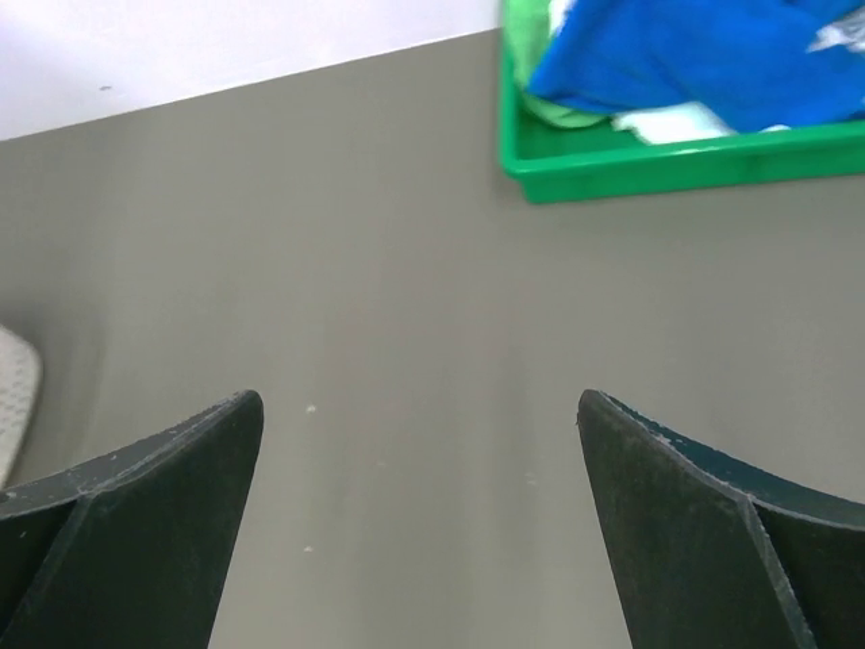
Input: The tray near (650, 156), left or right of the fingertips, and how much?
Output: Approximately 16 cm right.
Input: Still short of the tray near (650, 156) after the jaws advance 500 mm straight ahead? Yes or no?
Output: no
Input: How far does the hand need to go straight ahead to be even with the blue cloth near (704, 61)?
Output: 32 cm or so.
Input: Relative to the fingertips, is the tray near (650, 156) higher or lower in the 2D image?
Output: The tray near (650, 156) is higher in the 2D image.
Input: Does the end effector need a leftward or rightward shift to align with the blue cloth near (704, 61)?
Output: The blue cloth near (704, 61)? right.
